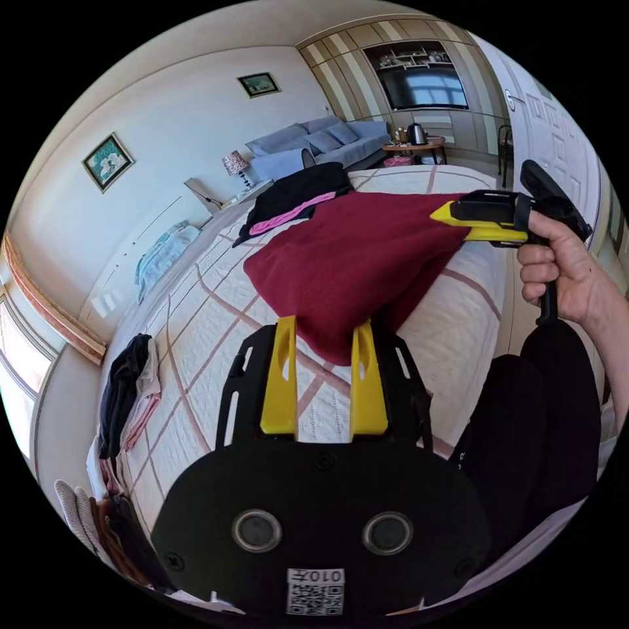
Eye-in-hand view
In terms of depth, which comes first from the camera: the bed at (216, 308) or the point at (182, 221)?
bed at (216, 308)
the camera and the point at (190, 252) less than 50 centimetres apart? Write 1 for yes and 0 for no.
0
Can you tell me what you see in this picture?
Two yellow-tipped grippers, one held by a person's hand, are handling a dark red garment on a bed with other clothes on it, with a sofa, a television and framed pictures in the room beyond.
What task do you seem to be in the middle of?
Folding clothes on a bed
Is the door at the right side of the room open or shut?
It looks open
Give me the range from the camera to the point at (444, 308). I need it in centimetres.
18.2
